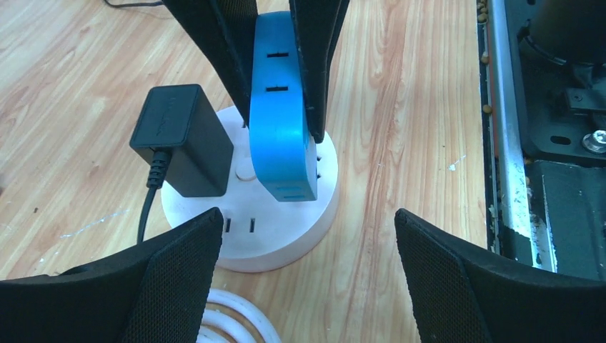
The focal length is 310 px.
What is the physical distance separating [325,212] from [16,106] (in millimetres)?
288

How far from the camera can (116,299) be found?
7.0cm

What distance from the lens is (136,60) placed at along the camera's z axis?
0.907ft

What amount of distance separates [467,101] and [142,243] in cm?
21.8

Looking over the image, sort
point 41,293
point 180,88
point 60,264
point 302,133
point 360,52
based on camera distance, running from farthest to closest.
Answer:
point 360,52
point 60,264
point 180,88
point 302,133
point 41,293

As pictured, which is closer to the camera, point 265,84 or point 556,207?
point 265,84

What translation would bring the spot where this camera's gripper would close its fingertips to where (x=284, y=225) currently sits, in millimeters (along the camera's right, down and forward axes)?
(-11, 7, 5)

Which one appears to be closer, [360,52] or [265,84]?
[265,84]

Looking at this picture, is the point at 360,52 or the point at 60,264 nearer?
the point at 60,264

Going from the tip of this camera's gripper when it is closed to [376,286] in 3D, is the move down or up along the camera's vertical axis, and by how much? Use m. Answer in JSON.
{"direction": "down", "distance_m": 0.041}

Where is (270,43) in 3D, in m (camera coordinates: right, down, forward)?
(-0.012, -0.043, 0.101)

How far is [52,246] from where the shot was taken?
0.193m

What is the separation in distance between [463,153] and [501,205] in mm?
39

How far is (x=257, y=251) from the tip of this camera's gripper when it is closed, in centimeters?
3.0

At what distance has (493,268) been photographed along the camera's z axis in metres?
0.077

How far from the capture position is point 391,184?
192mm

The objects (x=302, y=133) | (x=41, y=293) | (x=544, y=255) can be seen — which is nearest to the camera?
(x=41, y=293)

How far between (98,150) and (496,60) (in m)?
0.311

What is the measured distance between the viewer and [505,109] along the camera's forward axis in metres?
0.214

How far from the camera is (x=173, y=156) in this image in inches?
5.14

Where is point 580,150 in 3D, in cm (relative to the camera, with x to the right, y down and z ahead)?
(16.6, -1.5, 18.5)

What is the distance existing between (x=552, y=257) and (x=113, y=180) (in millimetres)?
274

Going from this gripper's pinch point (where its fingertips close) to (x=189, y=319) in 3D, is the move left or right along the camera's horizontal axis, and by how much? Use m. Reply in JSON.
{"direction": "left", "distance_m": 0.042}

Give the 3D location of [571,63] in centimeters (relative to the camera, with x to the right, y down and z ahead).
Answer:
(17.8, -7.5, 20.6)

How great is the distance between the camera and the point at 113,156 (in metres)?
0.224

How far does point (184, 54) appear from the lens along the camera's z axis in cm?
27.4

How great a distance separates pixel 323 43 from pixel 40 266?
8.63 inches
